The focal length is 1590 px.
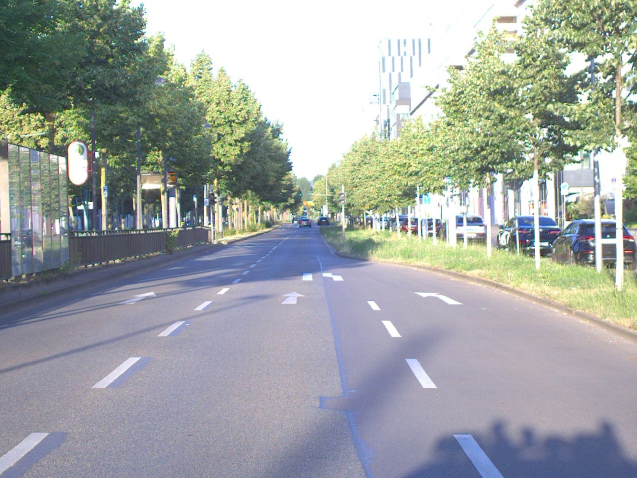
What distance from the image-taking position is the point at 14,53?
90.7 feet

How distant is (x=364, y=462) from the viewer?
32.9 feet

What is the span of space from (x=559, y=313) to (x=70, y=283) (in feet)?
37.6

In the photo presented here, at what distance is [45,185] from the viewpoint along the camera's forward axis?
1273 inches

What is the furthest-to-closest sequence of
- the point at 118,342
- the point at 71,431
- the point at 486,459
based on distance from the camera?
1. the point at 118,342
2. the point at 71,431
3. the point at 486,459

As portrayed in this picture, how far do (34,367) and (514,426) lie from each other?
19.4 feet

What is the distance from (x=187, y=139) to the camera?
5740cm

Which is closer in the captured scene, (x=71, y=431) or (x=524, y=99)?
(x=71, y=431)

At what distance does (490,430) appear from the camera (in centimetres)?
1148

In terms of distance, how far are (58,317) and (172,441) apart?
12.9 m

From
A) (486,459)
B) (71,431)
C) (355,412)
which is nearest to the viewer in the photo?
(486,459)

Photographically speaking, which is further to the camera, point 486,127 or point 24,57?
point 486,127

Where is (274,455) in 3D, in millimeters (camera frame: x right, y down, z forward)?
(-286, 1398, 10328)

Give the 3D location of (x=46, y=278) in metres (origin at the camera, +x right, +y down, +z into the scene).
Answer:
(-5.39, 0.77, 31.33)

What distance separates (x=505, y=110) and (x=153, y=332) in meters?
20.6

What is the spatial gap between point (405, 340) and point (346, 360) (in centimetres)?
272

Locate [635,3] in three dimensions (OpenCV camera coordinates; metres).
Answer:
(5.38, -3.96, 27.05)

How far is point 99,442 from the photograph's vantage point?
10804 millimetres

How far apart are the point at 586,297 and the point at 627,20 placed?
16.8 feet

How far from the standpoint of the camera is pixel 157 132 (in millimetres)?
57531

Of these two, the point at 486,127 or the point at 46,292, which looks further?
the point at 486,127

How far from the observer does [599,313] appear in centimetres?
2380

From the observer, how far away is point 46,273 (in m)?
32.1
